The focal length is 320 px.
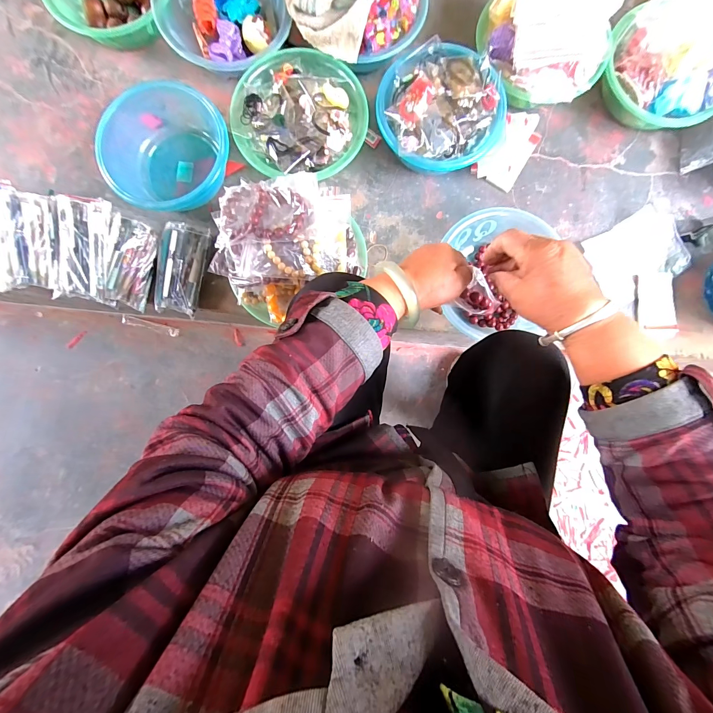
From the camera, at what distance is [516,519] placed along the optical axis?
244 mm

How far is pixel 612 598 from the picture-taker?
0.687 feet

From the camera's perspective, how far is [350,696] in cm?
11.4

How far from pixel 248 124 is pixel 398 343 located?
53.8 centimetres

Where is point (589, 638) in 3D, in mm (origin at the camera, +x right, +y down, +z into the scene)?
(123, 148, 167)

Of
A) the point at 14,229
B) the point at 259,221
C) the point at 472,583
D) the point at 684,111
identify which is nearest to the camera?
the point at 472,583

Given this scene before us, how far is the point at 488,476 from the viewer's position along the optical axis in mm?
353

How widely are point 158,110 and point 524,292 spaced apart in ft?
2.47

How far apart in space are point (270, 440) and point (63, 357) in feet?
2.80

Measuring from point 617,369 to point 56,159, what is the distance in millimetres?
976

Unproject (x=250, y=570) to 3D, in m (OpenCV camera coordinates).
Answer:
(-0.057, 0.115, 0.172)

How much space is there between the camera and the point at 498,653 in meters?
0.15

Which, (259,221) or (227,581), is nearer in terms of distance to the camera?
(227,581)

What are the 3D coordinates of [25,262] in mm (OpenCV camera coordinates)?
(-543, -154, 523)

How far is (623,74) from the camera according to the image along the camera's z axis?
0.59 meters

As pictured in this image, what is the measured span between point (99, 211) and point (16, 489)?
0.74 metres

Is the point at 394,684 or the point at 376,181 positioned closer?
the point at 394,684

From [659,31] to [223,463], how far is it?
99.9 cm

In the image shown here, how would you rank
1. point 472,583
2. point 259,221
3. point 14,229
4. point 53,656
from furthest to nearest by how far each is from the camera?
point 14,229 → point 259,221 → point 472,583 → point 53,656

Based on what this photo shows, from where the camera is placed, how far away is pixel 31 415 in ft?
2.58

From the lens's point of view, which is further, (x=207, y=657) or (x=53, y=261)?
(x=53, y=261)

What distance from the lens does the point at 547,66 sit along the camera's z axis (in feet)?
1.83

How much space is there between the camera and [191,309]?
1.960 feet
